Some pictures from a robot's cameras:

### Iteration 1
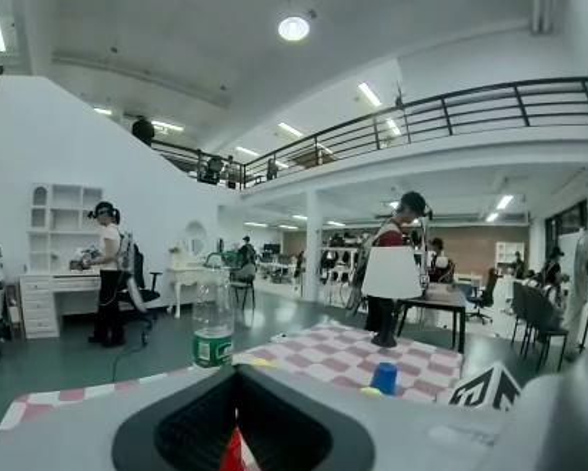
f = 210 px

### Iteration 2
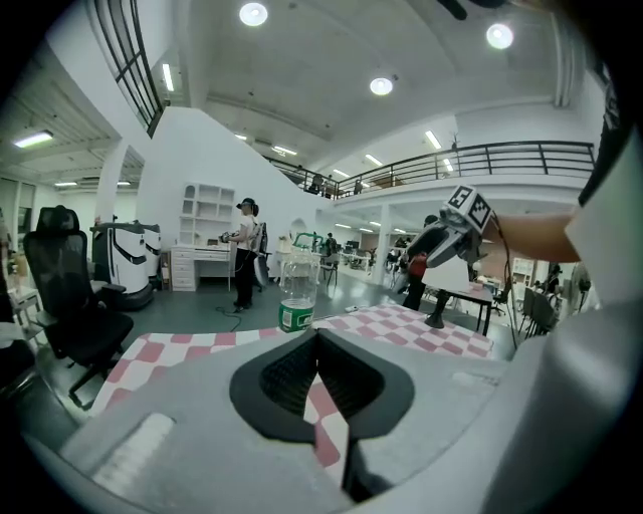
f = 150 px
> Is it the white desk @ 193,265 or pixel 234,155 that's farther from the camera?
pixel 234,155
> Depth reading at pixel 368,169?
7.32 meters
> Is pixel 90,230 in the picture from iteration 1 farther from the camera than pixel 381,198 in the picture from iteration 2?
no
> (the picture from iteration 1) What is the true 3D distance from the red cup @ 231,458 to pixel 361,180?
4.19 meters
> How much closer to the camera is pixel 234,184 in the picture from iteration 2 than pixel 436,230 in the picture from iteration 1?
4.41 meters
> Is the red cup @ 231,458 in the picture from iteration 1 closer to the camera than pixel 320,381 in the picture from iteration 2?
yes
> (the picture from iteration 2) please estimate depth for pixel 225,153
2.46 meters
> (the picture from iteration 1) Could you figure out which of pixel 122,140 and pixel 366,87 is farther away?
pixel 366,87
